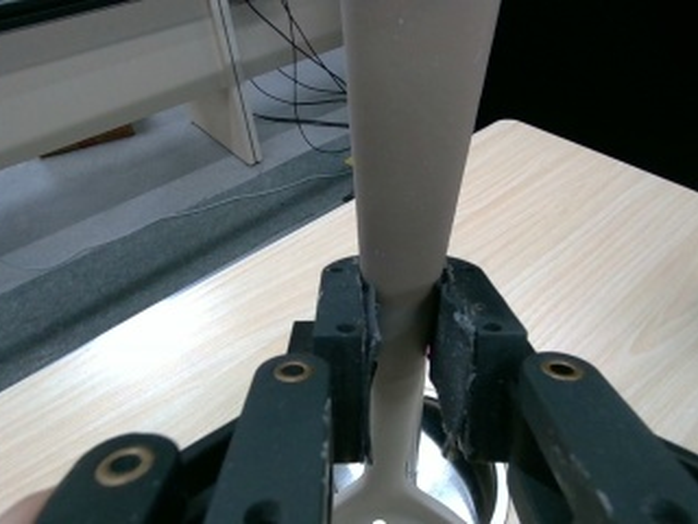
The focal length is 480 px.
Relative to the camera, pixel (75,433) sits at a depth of 0.397 metres.
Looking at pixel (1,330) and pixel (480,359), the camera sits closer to pixel (480,359).
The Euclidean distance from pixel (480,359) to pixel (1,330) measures 1.573 metres.
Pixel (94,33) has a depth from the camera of 1.276 metres.
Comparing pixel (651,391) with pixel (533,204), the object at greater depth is pixel (533,204).
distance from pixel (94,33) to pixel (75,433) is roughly 1.243 metres
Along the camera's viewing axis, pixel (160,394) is 0.419 metres out.
